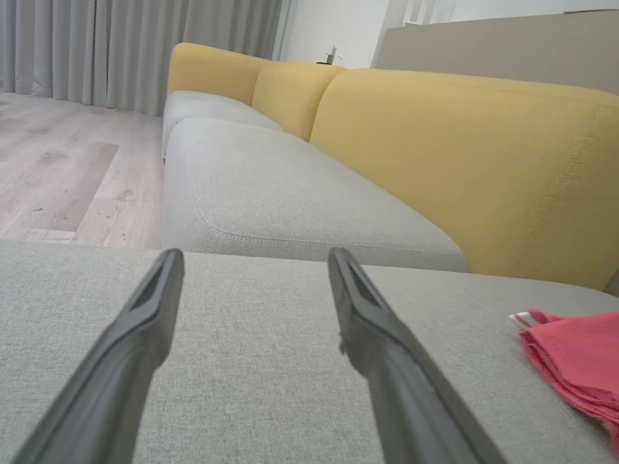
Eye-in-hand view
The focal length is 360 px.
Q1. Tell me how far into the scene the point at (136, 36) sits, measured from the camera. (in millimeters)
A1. I'd estimate 2930 mm.

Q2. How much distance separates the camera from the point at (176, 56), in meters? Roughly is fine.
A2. The point at (176, 56) sits about 2.45 m away.

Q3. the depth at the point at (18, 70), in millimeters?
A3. Maybe 2668 mm.

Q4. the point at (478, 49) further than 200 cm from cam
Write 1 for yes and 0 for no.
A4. 0

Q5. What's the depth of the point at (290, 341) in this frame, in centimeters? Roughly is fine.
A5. That's 28 cm.

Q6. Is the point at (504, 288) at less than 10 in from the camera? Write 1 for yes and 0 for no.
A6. 0

